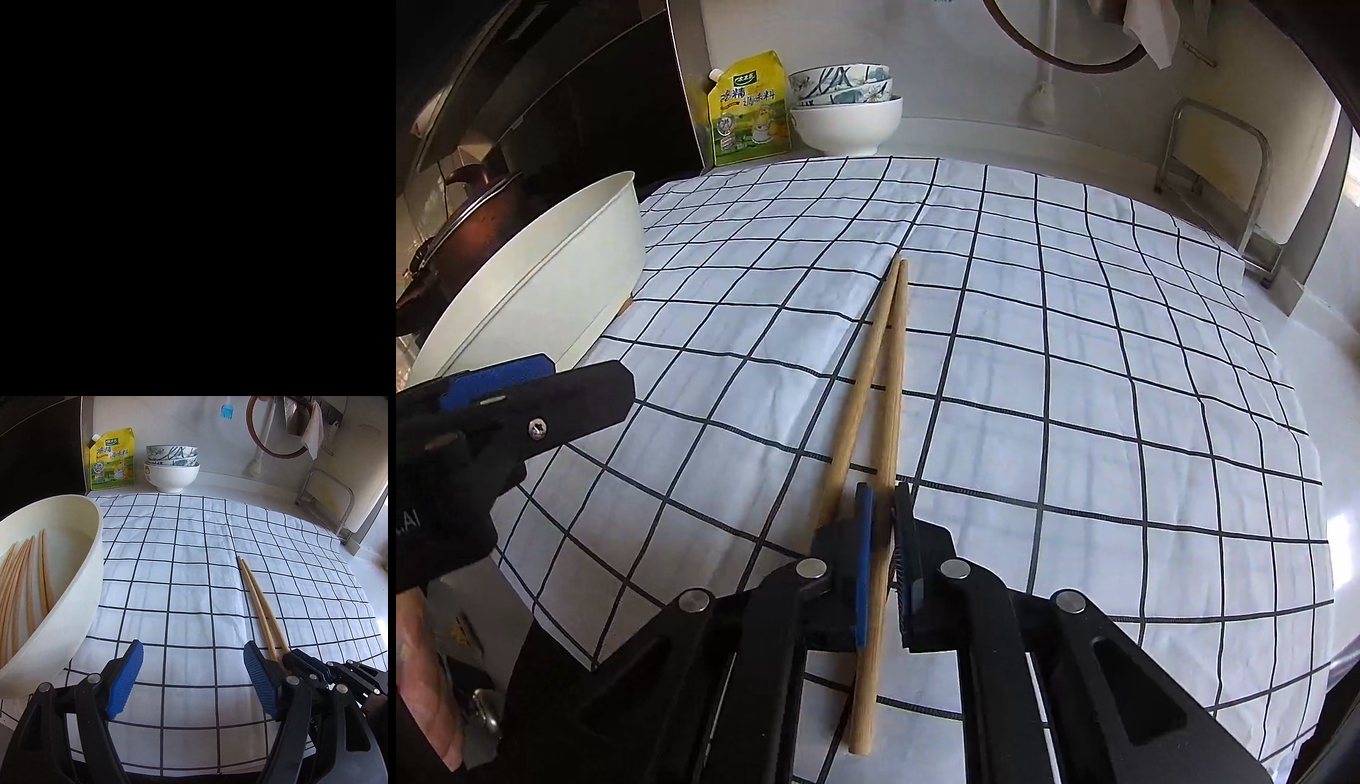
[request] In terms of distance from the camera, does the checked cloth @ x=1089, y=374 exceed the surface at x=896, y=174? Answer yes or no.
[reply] No
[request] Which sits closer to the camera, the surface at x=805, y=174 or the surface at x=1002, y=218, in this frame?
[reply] The surface at x=1002, y=218
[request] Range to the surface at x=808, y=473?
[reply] 13.8 centimeters
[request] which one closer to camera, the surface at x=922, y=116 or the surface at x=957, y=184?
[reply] The surface at x=957, y=184
